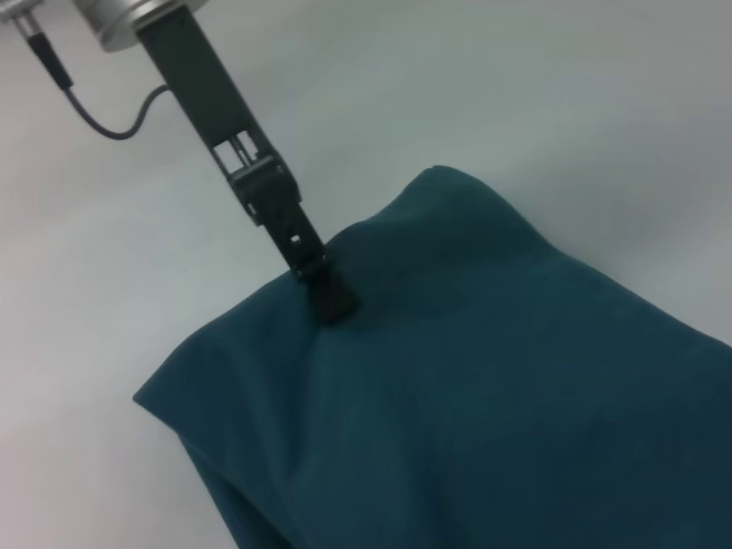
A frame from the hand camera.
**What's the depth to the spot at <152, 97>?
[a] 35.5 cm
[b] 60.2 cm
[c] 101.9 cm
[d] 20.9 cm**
b

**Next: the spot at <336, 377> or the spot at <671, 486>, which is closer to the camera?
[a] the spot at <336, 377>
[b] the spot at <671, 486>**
b

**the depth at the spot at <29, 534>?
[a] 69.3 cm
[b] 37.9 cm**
b

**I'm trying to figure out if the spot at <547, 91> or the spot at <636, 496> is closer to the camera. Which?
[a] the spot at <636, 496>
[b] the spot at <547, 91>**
a

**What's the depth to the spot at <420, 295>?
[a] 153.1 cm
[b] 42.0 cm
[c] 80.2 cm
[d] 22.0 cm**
b

